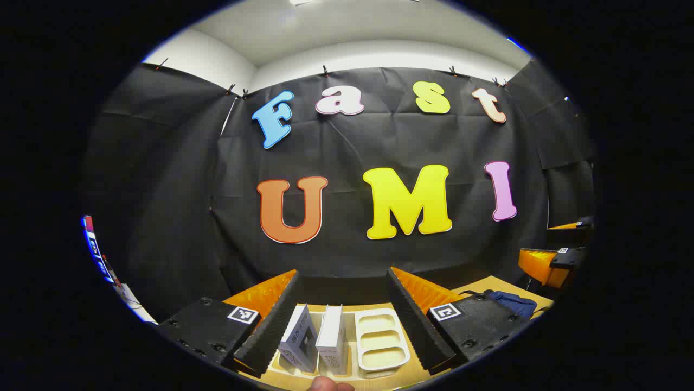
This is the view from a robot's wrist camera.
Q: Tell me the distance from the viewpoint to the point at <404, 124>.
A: ~687 mm
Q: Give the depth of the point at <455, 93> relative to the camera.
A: ~669 mm
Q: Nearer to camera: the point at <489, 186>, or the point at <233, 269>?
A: The point at <489, 186>
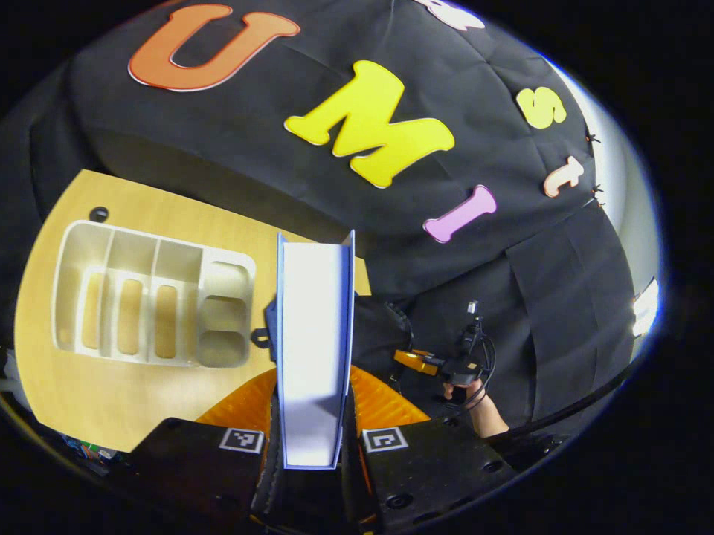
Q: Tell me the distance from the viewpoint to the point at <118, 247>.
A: ~253 mm
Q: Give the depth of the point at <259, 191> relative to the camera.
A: ~576 mm
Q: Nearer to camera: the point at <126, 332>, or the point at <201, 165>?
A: The point at <126, 332>
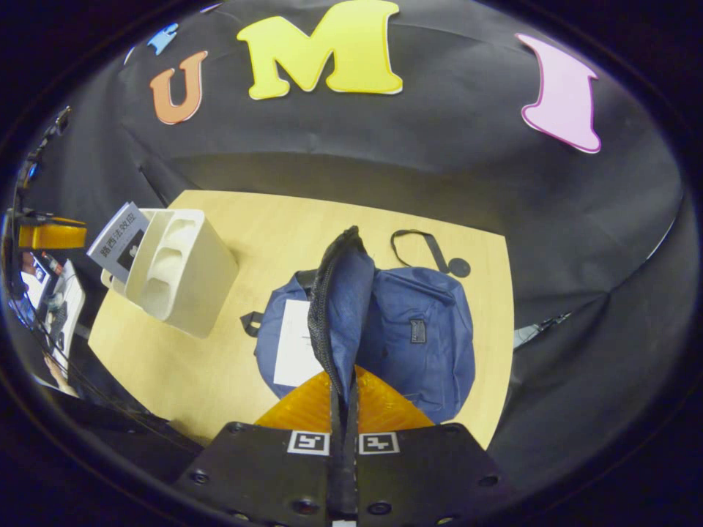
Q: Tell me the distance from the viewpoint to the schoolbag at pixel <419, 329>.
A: ~412 mm
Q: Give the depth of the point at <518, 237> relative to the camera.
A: ~520 mm
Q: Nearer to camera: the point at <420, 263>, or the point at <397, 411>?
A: The point at <397, 411>
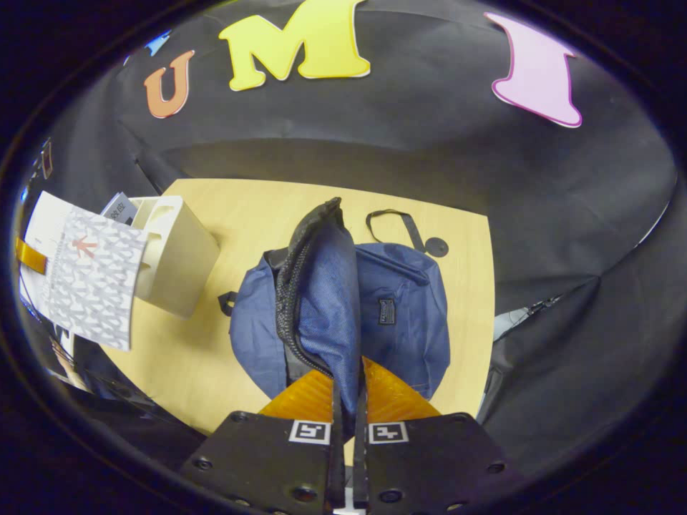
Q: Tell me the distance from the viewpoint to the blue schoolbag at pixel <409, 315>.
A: ~395 mm
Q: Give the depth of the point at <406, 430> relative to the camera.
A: ~60 mm
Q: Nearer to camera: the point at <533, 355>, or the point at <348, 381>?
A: The point at <348, 381>
